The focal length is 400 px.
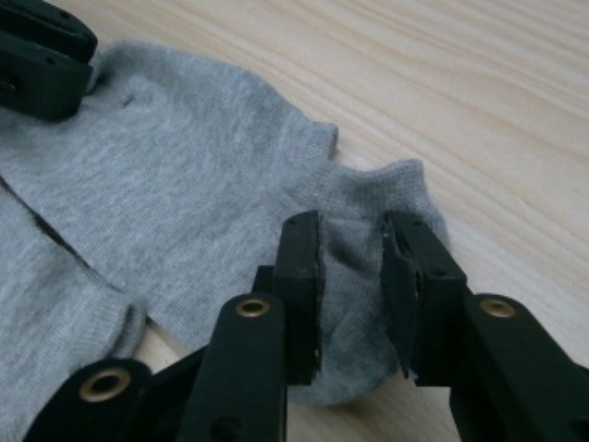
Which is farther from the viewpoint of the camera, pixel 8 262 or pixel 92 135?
pixel 92 135

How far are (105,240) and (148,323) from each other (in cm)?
2.4

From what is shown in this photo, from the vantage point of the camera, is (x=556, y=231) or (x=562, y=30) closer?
(x=556, y=231)

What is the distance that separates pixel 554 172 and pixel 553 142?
12 mm

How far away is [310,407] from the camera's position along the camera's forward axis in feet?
0.281

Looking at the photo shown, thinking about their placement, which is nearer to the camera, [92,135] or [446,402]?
[446,402]

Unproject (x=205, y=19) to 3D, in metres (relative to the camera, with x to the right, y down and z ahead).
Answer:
(-0.038, -0.086, 0.172)

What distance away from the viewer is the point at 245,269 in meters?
0.098

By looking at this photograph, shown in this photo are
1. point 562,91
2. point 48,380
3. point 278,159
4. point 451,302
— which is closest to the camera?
point 451,302

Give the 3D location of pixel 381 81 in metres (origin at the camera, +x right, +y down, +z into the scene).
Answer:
(0.033, -0.052, 0.147)

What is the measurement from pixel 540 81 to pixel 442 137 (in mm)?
45

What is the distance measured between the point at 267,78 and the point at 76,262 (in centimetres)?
9.3

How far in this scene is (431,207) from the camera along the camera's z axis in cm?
9.4

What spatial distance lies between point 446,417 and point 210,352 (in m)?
0.069

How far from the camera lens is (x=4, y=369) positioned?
0.093 m

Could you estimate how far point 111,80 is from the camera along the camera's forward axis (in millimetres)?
146

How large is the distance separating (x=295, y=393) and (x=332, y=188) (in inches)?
1.90

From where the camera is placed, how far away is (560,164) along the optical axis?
0.408 ft

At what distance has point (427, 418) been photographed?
3.81 inches

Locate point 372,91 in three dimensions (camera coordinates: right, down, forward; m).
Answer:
(0.029, -0.048, 0.145)

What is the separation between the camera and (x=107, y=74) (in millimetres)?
147

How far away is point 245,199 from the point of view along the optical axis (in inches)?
4.34

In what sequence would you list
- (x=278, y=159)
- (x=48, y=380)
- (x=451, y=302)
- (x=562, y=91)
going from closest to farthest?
1. (x=451, y=302)
2. (x=48, y=380)
3. (x=278, y=159)
4. (x=562, y=91)
